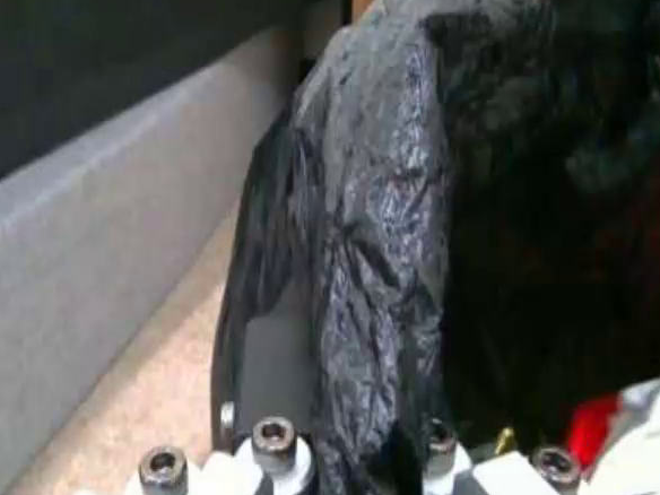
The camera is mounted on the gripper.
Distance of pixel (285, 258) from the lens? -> 0.135 meters
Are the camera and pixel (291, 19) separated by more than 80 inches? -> No
